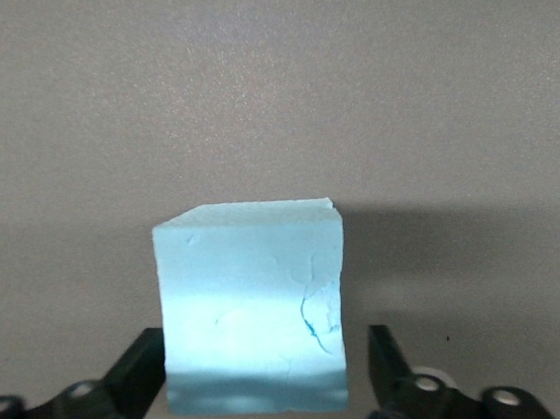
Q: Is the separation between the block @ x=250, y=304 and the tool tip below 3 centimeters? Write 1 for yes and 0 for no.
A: 0
